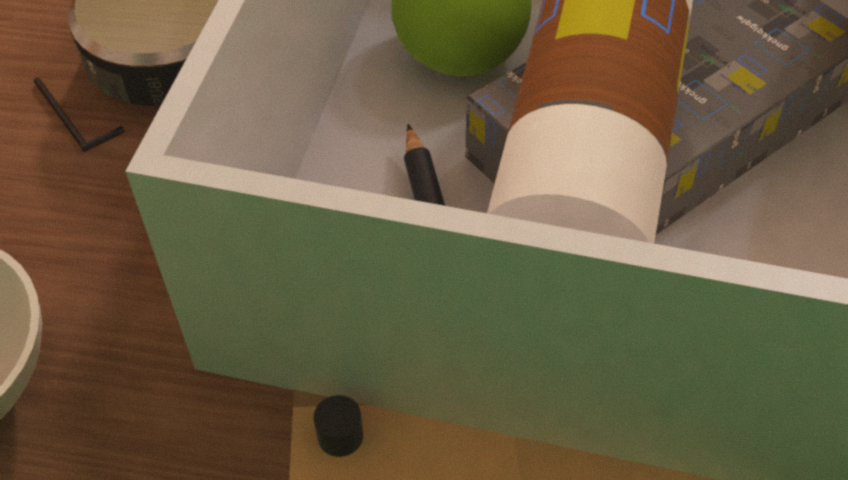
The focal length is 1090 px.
Compute the depth of the hex key at (70, 125) in camera coordinates. Round it. Write numbers in words. -> Fifty-two centimetres.
Tell me the distance between the camera and the cap at (338, 425). Round it. Write numbers in words. -> Forty centimetres.
What's the range from the camera to the point at (712, 350)? Round it. Write numbers in words. -> Thirty-four centimetres.
If I'm looking through this camera, how far away is the point at (348, 129)? Round it. Write numbers in words. -> Fifty-one centimetres.
